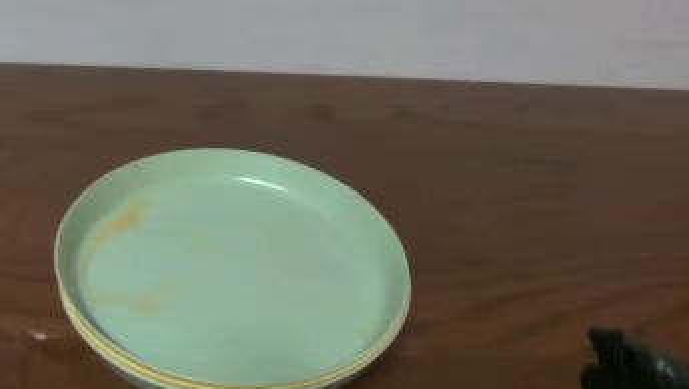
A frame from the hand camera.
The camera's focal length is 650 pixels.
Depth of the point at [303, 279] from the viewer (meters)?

0.354m

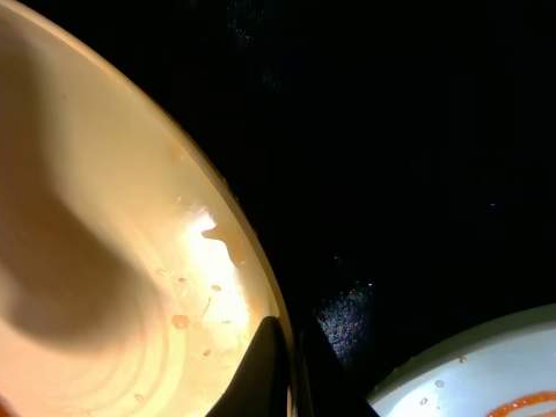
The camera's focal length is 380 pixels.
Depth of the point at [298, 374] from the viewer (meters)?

0.069m

